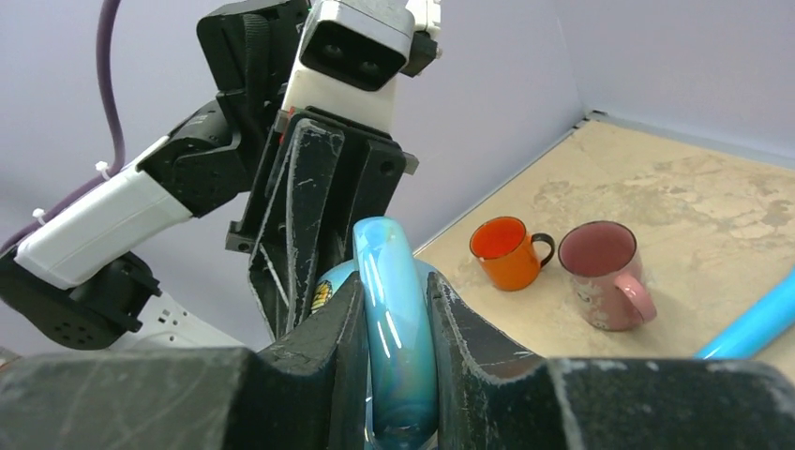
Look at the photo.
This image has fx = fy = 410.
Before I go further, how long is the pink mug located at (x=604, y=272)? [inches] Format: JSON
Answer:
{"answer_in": 5.4}
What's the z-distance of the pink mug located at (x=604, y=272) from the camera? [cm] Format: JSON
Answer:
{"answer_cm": 44.7}
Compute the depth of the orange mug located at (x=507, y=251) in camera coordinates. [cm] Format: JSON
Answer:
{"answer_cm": 58.5}
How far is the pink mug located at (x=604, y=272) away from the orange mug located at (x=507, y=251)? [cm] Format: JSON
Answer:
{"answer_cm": 15.7}
